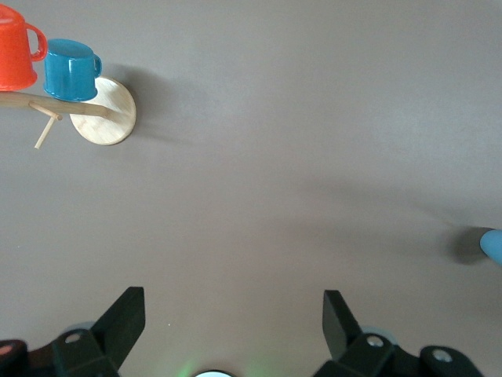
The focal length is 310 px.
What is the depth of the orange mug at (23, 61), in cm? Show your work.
Real size ≈ 7.3 cm
Endpoints: (23, 18), (23, 88)
Apparent size = 88 - 18 = 70 px
Depth = focal length · real size / apparent size = 310 · 7.3 / 70 = 32.3 cm
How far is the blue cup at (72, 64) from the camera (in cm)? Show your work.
Real size ≈ 8.9 cm
Endpoints: (66, 101), (77, 42)
Apparent size = √((77 - 66)² + (101 - 42)²) = 60 px
Depth = focal length · real size / apparent size = 310 · 8.9 / 60 = 46.0 cm
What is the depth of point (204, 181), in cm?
62.6
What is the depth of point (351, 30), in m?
0.561
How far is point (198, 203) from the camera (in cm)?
63.6
